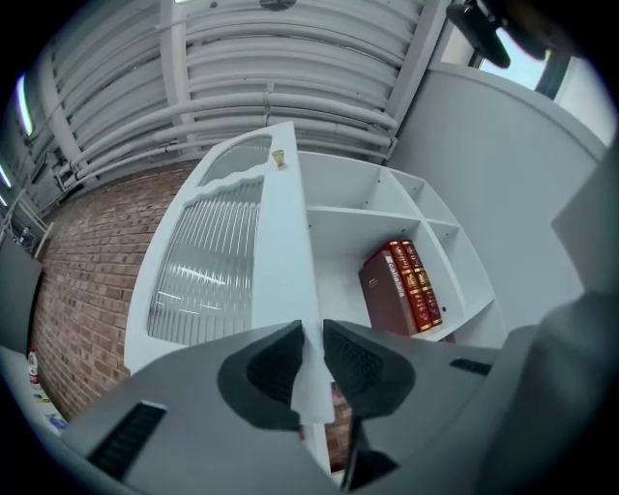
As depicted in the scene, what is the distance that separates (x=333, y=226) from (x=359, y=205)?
0.429m

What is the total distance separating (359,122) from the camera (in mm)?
1120

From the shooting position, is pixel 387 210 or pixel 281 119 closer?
pixel 387 210

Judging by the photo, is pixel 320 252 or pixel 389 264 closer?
pixel 389 264

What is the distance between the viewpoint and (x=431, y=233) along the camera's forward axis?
0.370 metres

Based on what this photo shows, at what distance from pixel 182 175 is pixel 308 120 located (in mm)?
979

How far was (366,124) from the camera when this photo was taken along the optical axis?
1.137 meters

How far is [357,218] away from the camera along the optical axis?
0.361m

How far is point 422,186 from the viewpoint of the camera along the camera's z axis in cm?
62.4

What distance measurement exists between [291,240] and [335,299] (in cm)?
37.7

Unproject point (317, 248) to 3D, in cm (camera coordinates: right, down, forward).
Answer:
(2.2, 0.0, 45.9)

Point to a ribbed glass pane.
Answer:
(209, 260)

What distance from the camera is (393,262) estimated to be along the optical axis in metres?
0.382

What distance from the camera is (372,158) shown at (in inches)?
48.37

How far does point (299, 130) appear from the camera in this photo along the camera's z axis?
0.872 meters

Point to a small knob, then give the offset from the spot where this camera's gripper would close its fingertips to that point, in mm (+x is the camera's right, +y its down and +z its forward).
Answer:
(280, 158), offset (-52, -184, 78)

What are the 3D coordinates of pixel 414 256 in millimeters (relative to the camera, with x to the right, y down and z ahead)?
(318, 24, 394)

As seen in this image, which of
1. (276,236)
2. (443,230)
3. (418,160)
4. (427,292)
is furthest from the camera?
(418,160)

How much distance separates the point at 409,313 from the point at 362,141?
1.266m
